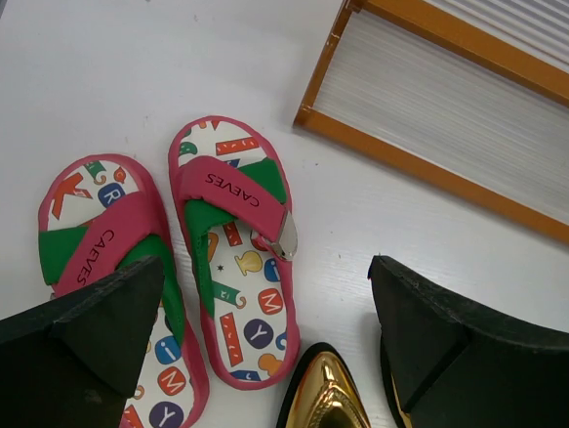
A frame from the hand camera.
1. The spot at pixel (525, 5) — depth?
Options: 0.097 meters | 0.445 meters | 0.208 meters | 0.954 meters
0.445 meters
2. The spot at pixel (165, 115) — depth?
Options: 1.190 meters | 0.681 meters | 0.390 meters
0.390 meters
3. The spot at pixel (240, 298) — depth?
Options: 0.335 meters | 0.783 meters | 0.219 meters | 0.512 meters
0.335 meters
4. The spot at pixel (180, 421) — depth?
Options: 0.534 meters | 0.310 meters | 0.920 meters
0.310 meters
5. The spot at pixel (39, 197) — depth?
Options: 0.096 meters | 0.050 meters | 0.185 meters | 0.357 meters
0.357 meters
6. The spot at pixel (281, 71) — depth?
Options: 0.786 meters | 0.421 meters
0.421 meters
